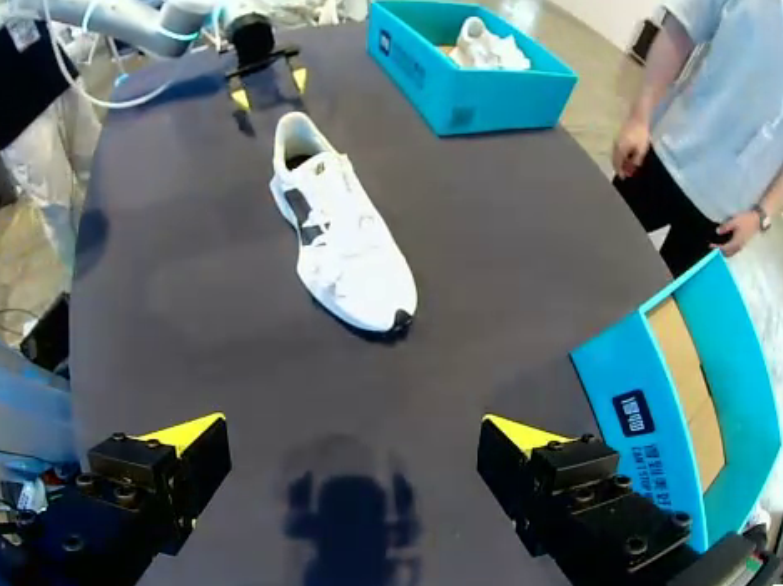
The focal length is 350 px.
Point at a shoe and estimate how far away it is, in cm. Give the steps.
Location: (353, 266)
Opposite edges: (300, 248), (372, 206)
Apparent span = sqrt((372 - 300)**2 + (248 - 206)**2) = 83 px
Physical span ~ 9.3 cm
Depth = focal length * physical span / apparent span = 350 * 9.3 / 83 = 39.2 cm
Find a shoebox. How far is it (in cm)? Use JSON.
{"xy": [411, 32], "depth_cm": 48.9}
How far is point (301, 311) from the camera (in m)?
0.410
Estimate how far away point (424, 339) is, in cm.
39.9
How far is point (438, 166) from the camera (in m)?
0.523
